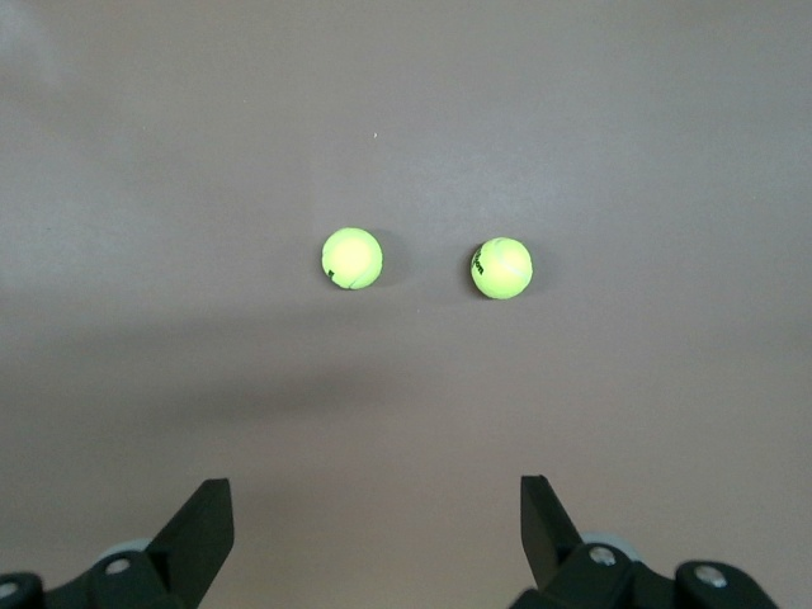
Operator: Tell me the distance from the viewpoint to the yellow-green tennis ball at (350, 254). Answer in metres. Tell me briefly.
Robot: About 0.520 meters from the camera.
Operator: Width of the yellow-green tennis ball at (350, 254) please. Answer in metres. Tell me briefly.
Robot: roughly 0.064 meters
